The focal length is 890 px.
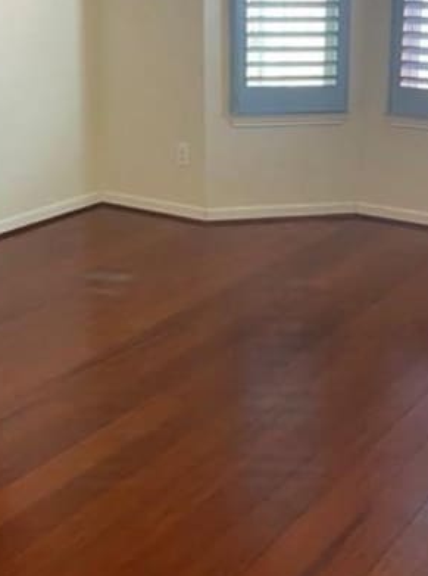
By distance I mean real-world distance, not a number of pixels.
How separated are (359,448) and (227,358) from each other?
76 centimetres

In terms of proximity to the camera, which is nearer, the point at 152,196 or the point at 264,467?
the point at 264,467

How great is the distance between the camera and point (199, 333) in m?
3.60

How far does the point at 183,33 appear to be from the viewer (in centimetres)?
471

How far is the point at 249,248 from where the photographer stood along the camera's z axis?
180 inches

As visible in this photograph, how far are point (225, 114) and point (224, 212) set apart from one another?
556 mm

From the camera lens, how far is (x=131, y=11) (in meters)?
4.87

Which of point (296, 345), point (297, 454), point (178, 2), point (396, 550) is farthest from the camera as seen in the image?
point (178, 2)

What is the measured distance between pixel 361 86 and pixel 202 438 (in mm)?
2720

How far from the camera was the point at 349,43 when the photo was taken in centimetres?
478

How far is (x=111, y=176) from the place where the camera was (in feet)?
17.4

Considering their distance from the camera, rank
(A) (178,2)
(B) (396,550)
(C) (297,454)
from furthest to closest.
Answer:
(A) (178,2), (C) (297,454), (B) (396,550)

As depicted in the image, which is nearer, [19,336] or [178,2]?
[19,336]

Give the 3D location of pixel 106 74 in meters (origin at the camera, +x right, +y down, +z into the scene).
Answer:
(-0.62, -1.24, 5.11)

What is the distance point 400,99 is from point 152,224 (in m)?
1.55

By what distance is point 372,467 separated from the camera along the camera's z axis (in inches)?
105

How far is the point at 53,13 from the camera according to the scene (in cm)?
478

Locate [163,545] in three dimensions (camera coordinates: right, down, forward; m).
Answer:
(-0.12, 0.64, 2.37)

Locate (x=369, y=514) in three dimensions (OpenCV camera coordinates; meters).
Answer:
(0.42, 0.60, 2.46)

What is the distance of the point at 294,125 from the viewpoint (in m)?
4.91

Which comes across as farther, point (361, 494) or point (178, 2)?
point (178, 2)

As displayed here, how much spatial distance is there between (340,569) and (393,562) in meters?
0.14

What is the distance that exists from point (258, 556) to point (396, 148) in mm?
3092
